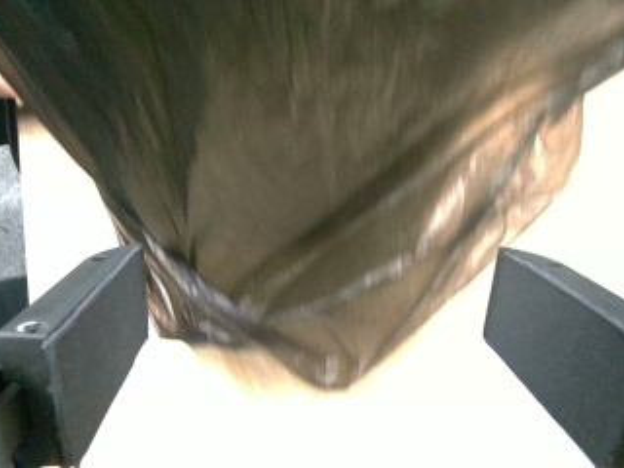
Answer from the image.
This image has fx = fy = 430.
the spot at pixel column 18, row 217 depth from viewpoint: 121.5 cm
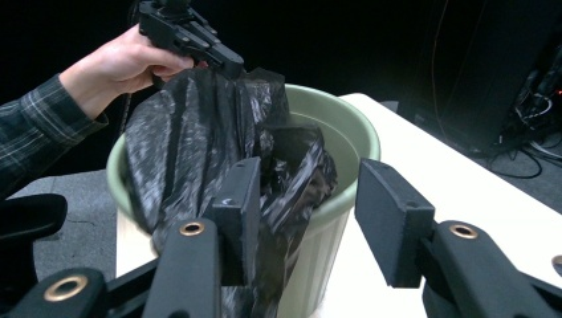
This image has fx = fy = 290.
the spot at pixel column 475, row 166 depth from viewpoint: 51.3 cm
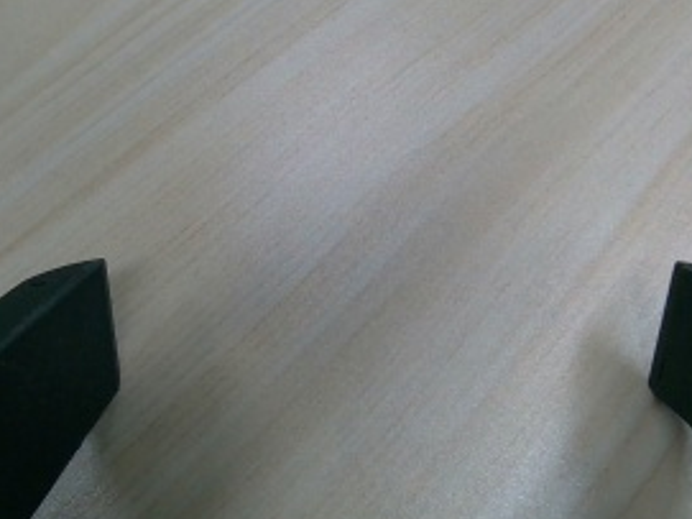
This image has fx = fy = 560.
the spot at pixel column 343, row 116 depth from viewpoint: 12.1 cm
